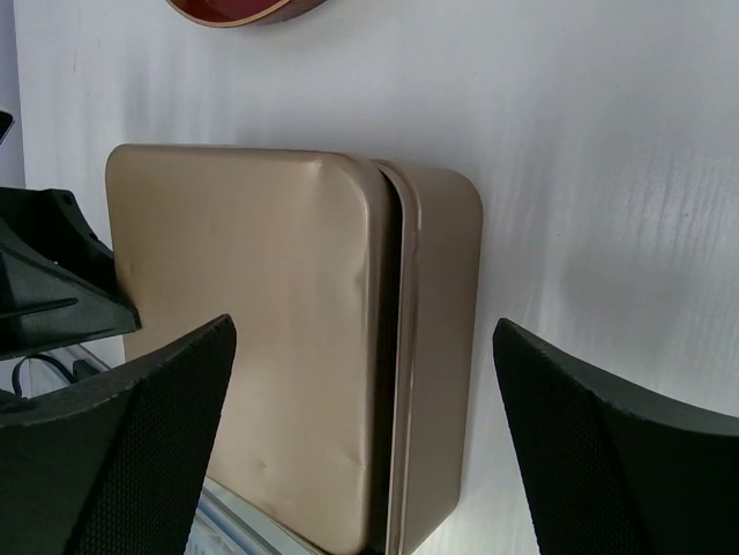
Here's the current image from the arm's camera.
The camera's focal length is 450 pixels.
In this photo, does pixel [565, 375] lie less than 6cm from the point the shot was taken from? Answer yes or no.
No.

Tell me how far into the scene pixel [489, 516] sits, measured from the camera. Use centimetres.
Somewhere near 21.8cm.

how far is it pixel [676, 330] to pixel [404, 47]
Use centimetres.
17.2cm or so.

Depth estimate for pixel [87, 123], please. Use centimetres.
46.9cm, roughly.

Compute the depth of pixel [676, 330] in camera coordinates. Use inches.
Somewhere near 6.4in.

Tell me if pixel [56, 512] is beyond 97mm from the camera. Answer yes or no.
No.

